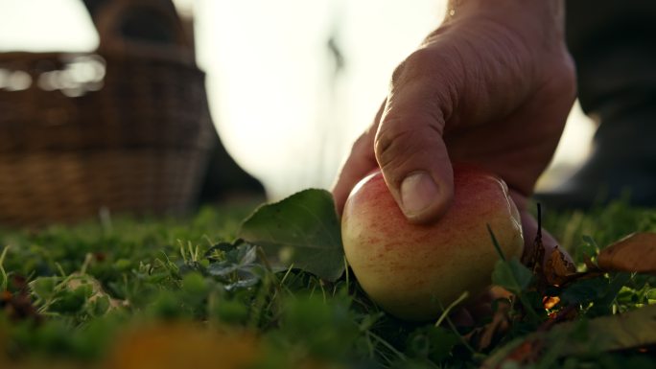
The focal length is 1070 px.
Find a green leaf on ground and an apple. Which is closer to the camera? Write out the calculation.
Green leaf on ground: at (299, 233), depth: about 46.6 cm
Apple: at (432, 247), depth: about 41.8 cm
Comparison: 41.8 < 46.6
Answer: apple
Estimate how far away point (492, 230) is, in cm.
41.8
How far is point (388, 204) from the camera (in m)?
0.438
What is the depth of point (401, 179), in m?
0.433
